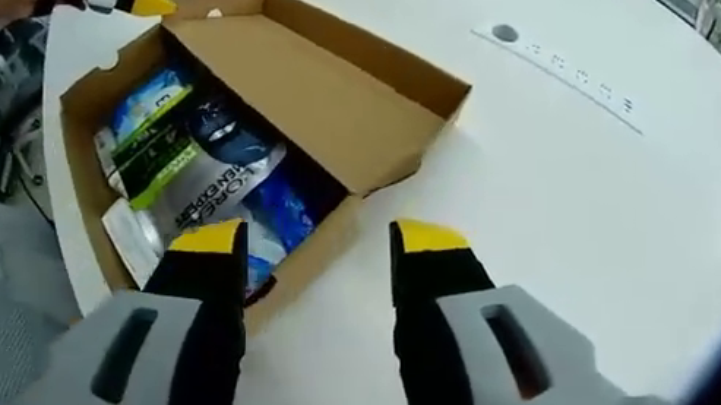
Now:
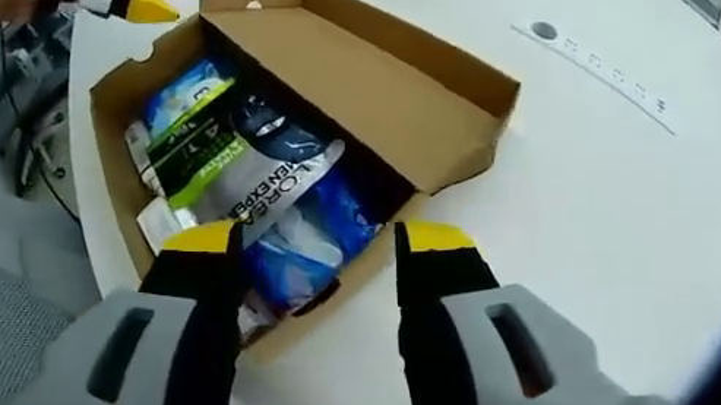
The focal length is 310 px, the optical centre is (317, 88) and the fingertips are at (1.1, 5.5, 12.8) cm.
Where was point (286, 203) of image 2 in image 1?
[232, 204]
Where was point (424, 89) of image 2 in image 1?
[374, 94]
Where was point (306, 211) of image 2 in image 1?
[256, 211]
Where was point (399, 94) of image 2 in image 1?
[346, 99]
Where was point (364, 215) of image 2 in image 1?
[310, 216]
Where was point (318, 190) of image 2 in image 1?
[260, 192]
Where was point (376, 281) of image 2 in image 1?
[325, 278]
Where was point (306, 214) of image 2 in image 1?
[256, 214]
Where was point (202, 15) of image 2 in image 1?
[163, 25]
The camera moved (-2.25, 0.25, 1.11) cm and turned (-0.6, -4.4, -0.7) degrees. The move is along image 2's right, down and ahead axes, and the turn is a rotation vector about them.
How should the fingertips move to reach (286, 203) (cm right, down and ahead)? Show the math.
In image 1: (232, 204)
Lens distortion: too large to triangulate
Depth ≈ 17.8 cm
Right of the camera ≈ -1.9 cm
Down from the camera ≈ 7.0 cm
Offset = (right, down, depth) - fingertips = (-1.9, 7.0, 17.8) - (1.1, 5.5, 12.8) = (-3.0, 1.5, 5.0) cm
Would the fingertips close on that exact spot? no
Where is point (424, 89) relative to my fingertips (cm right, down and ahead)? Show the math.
In image 1: (374, 94)
Lens distortion: too large to triangulate
Depth ≈ 26.7 cm
Right of the camera ≈ 9.6 cm
Down from the camera ≈ 0.1 cm
Offset = (right, down, depth) - fingertips = (9.6, 0.1, 26.7) - (1.1, 5.5, 12.8) = (8.5, -5.4, 13.9) cm
Would the fingertips close on that exact spot? no
